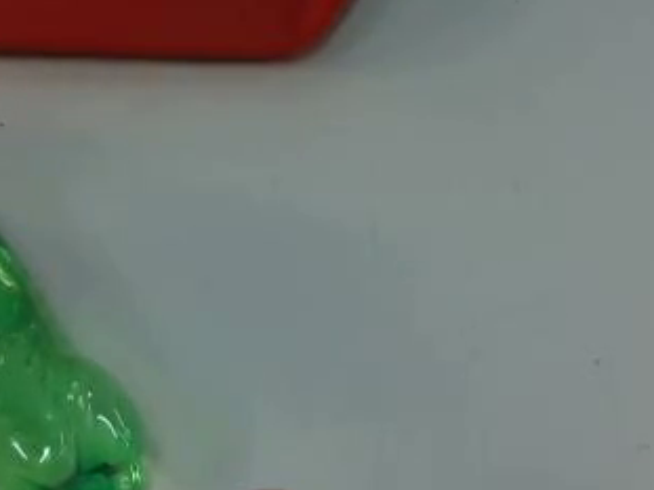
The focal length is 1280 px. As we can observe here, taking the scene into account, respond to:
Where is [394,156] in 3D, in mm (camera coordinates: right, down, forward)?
(28, -37, 531)

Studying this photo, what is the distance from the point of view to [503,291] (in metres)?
0.482

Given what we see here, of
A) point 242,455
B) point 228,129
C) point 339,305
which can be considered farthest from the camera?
point 228,129

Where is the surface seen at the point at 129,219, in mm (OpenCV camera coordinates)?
(-80, -10, 520)

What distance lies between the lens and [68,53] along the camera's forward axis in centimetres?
58.2

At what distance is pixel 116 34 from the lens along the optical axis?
0.587 metres

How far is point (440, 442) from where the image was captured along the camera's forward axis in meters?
0.443

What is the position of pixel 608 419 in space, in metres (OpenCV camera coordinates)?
(0.098, 0.061, 0.443)

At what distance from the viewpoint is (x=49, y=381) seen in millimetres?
418

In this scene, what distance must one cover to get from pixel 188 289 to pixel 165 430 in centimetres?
6.2

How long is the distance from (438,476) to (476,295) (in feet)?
0.256

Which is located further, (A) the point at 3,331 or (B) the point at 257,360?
(B) the point at 257,360

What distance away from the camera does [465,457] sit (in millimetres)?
438

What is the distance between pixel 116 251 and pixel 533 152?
0.570ft

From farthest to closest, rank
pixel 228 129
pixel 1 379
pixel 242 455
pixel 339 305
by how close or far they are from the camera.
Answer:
pixel 228 129 → pixel 339 305 → pixel 242 455 → pixel 1 379

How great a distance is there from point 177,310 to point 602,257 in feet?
0.536

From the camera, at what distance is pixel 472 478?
1.421ft

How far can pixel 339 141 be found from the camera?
53.8 cm

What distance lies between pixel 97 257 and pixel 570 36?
0.753 feet

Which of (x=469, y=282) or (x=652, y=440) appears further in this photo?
(x=469, y=282)

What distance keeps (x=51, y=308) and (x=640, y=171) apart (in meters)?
0.239

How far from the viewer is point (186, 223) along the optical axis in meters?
0.516
